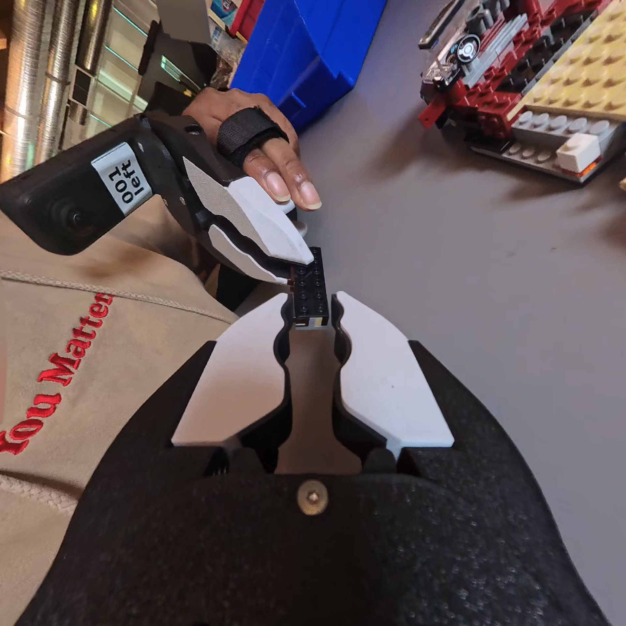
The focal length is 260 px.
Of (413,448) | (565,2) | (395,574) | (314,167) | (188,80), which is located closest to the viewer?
(395,574)

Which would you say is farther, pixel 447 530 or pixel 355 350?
pixel 355 350

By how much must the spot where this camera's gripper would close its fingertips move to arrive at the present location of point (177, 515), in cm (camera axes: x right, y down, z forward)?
(-2.4, 4.5, -9.7)

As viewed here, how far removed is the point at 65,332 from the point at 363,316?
0.743ft

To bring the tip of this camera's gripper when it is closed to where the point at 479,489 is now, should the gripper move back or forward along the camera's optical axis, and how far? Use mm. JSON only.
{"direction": "back", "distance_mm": 90}

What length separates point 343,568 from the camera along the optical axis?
0.135 feet

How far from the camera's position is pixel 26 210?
139 millimetres

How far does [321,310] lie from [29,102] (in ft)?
20.019

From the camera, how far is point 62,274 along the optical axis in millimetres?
214

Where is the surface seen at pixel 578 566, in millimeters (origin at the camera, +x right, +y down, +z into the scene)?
(81, 77, 80)

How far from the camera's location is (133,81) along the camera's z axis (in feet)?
15.334

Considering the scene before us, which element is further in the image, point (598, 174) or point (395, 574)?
point (598, 174)

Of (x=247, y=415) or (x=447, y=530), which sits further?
(x=247, y=415)

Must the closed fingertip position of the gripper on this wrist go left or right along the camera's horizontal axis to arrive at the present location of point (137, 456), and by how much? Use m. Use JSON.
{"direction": "left", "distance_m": 0.040}

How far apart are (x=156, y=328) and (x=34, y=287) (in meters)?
0.087

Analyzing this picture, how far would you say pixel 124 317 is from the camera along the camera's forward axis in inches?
8.78

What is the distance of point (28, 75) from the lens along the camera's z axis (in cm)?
351.8

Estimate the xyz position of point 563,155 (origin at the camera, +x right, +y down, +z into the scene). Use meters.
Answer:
(0.098, -0.061, 0.102)

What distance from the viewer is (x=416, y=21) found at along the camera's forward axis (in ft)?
0.823

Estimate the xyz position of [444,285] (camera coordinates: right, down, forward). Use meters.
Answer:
(0.071, -0.015, 0.143)

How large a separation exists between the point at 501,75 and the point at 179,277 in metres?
0.293

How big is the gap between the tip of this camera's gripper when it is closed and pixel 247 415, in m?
0.085

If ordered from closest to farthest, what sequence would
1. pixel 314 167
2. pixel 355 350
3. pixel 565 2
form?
pixel 355 350 → pixel 565 2 → pixel 314 167

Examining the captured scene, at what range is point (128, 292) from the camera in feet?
0.760

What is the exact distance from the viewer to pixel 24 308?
0.191m

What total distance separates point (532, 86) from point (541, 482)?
6.38 inches

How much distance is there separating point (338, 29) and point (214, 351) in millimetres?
369
